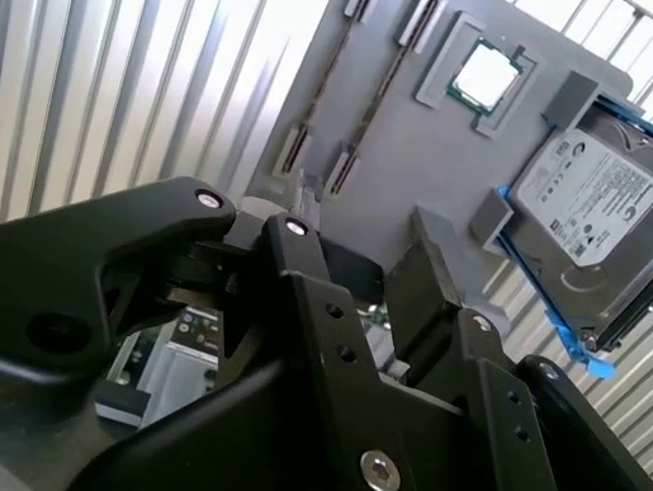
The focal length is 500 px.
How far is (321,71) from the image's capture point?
32.5 cm

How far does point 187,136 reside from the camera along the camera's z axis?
0.351 meters

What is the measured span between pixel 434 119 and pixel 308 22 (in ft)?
0.340

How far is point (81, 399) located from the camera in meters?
0.064

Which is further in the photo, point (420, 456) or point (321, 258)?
point (321, 258)

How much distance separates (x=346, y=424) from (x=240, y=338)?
0.044 m

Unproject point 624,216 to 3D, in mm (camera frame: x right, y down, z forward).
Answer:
(154, -15, 253)

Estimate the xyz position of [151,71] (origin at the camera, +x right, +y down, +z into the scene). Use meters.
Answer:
(-0.114, -0.114, 0.330)

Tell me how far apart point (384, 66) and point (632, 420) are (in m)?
0.440

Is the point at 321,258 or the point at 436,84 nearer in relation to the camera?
the point at 321,258

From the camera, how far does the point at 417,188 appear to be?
363mm

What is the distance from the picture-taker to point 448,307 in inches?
4.74

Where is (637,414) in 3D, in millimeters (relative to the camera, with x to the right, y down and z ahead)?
(315, 171, 495)

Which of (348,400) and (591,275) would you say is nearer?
(348,400)

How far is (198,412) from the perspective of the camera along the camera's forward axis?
0.068m

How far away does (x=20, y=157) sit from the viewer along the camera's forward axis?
35.9cm

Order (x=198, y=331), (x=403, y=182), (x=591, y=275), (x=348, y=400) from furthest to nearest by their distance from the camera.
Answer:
(x=198, y=331) > (x=403, y=182) > (x=591, y=275) > (x=348, y=400)

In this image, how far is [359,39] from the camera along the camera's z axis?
1.027 feet

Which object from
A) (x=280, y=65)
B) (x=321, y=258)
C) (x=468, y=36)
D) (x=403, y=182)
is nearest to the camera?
(x=321, y=258)

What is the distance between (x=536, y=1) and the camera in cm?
30.7

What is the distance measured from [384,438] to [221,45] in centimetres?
30.6

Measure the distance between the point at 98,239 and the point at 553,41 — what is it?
322 millimetres

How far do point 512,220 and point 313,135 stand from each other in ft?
0.488
